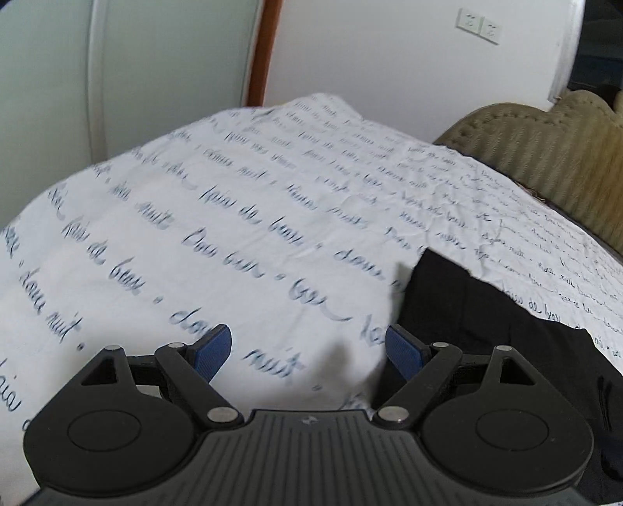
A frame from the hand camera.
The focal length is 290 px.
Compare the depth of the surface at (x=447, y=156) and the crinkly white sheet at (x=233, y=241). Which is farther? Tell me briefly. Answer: I think the surface at (x=447, y=156).
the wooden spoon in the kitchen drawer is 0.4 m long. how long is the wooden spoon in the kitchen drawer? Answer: the wooden spoon is 0.4 m long.
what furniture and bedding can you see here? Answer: bed, padded headboard, white sheet with writing
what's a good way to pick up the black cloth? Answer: pinch a raised fold of it and lift slowly so it doesn't slip out.
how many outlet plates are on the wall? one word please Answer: two
